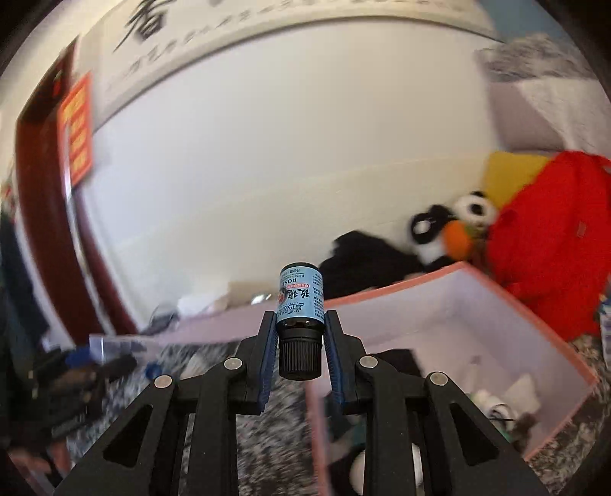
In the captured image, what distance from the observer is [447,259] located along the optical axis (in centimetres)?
51.2

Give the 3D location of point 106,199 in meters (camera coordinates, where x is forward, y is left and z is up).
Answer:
(0.664, 0.758, 0.234)

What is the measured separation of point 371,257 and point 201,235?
0.528 meters

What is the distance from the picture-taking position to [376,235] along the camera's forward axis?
0.686 m

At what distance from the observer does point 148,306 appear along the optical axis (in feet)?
2.685

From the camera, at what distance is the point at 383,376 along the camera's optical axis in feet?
0.216

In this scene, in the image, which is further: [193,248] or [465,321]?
[193,248]

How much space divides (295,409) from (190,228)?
616 mm

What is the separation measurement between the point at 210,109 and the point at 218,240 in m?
0.416

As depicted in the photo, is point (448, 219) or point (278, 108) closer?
point (448, 219)

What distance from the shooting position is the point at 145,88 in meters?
0.518

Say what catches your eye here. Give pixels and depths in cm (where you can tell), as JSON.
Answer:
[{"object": "red bag", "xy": [550, 245]}, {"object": "small blue-labelled bottle", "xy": [301, 301], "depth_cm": 10.9}]

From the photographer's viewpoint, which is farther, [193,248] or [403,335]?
[193,248]

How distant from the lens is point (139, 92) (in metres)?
0.521

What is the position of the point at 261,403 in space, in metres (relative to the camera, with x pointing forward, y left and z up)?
(0.064, 0.012, -0.046)

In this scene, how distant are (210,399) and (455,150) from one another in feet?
2.733

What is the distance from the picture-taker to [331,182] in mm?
638

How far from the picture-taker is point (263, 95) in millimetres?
549
